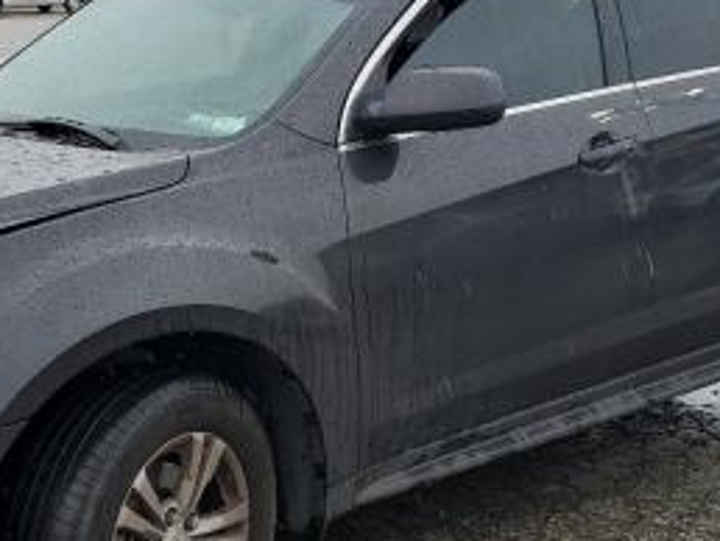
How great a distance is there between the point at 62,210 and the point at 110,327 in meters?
0.29

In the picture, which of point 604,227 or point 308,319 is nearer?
point 308,319

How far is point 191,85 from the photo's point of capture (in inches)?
154

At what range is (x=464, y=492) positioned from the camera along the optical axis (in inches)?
188

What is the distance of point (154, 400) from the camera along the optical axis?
3.14m

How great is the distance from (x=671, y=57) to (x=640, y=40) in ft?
0.48

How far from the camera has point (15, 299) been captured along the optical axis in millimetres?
2952

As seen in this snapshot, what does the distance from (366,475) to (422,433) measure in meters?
0.21

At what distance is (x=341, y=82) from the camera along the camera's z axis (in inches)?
146

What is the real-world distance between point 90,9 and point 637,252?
6.25 feet

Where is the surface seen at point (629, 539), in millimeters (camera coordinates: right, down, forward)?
(805, 809, 4432)

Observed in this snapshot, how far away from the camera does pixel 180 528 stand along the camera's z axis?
10.7 ft

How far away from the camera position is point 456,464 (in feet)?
13.0

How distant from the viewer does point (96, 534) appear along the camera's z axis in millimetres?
3005

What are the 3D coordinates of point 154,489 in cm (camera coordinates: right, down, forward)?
(-45, 49, 321)

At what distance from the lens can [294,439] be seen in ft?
11.6

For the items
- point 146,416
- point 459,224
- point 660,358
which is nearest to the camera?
point 146,416

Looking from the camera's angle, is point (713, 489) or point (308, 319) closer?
point (308, 319)

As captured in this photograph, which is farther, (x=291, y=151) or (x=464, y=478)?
(x=464, y=478)

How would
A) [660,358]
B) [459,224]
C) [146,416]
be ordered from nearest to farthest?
1. [146,416]
2. [459,224]
3. [660,358]

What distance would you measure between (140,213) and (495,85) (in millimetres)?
983

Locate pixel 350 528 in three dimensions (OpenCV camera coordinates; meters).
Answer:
(-0.03, 0.79, 4.44)

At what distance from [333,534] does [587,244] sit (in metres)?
1.15
